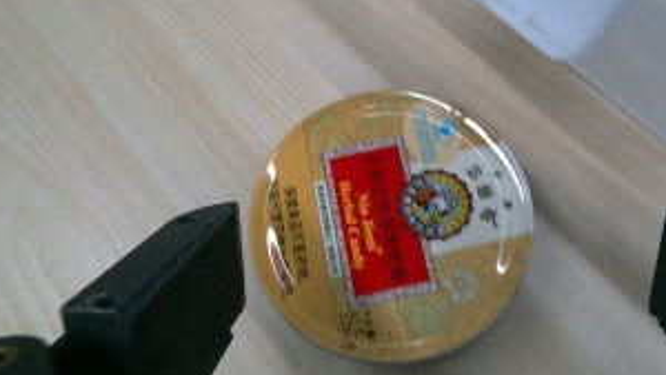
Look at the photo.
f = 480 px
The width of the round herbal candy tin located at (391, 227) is 7 centimetres.
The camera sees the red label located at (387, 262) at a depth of 11 centimetres.
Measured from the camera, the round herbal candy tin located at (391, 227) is 12 centimetres away.
